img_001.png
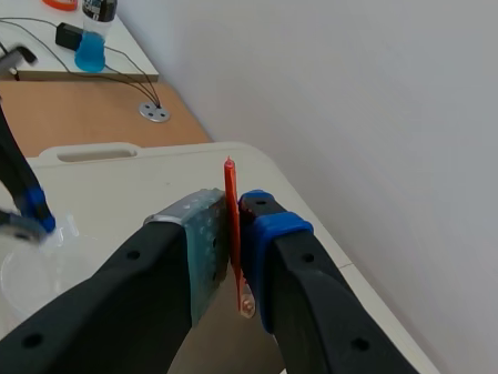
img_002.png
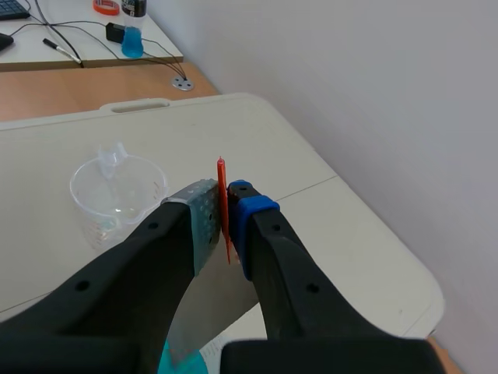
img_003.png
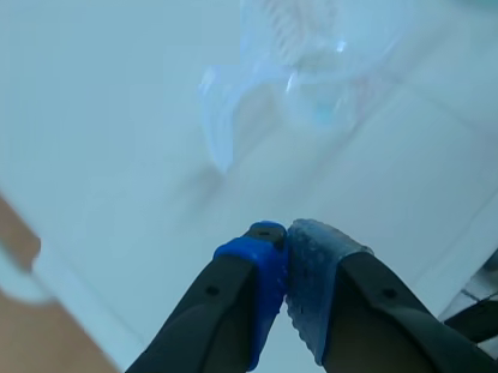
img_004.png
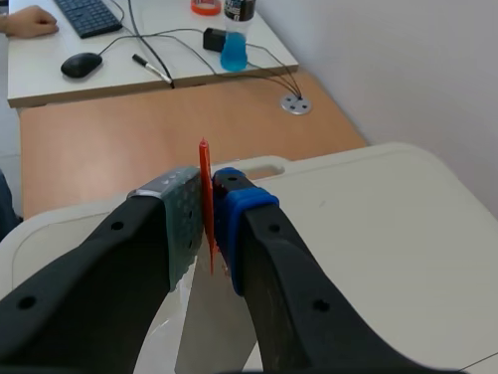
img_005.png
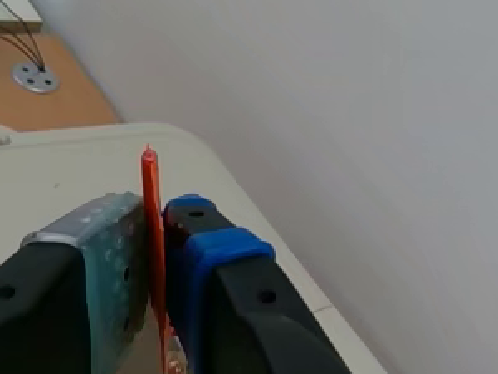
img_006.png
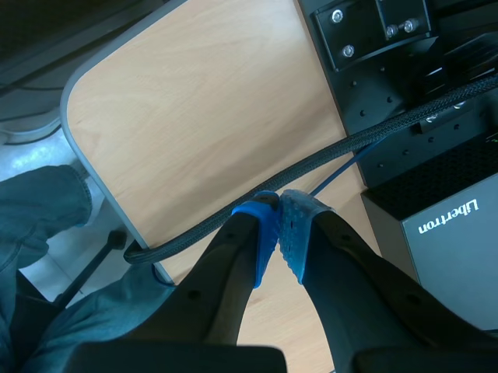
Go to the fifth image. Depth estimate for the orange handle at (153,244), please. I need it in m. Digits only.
0.125
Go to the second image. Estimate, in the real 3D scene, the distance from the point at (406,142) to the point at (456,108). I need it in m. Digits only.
0.106
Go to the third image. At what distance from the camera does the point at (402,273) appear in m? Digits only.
0.292
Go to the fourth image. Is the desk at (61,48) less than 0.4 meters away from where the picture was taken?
nope
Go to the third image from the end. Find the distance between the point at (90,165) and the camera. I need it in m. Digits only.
0.725
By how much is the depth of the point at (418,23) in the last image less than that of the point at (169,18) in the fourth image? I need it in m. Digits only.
0.847
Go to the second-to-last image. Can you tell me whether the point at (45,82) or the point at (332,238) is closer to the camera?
point at (332,238)
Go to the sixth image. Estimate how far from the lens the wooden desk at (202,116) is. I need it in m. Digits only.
0.285
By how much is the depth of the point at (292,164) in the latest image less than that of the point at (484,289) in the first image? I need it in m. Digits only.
0.306
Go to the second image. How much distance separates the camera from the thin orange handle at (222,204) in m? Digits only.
0.125
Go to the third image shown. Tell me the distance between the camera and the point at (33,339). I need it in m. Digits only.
0.497
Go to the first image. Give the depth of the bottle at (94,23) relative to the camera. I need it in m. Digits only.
1.011
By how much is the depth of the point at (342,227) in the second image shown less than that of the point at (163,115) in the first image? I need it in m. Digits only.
0.568
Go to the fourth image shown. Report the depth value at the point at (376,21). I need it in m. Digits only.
0.748
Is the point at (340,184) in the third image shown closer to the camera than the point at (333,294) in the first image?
nope
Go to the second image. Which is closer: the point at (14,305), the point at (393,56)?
point at (14,305)
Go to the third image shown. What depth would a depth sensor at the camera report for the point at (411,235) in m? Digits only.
0.300
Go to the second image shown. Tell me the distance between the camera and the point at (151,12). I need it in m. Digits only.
1.196
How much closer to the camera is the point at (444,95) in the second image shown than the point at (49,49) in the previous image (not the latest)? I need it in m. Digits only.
0.577
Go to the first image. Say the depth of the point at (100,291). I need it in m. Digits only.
0.076
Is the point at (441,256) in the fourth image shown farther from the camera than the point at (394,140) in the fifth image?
nope
